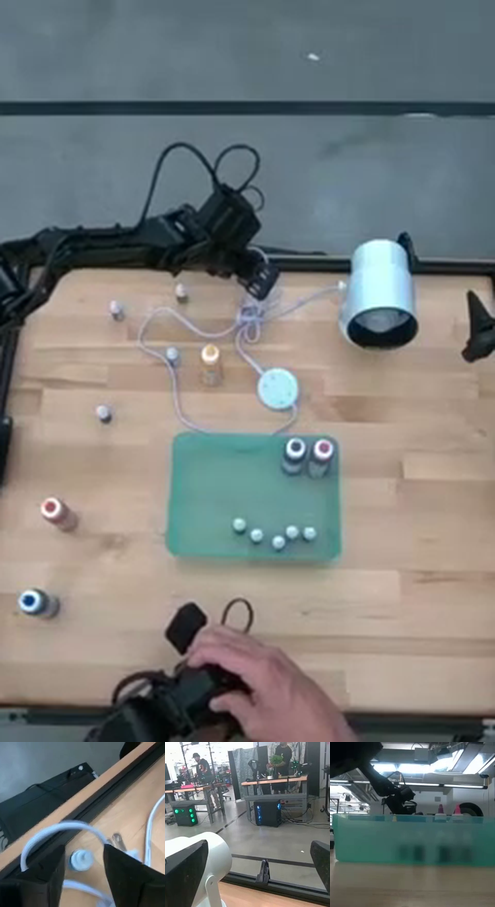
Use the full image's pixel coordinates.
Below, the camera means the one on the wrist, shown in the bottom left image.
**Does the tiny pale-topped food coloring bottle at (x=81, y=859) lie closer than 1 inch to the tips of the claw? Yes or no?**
No

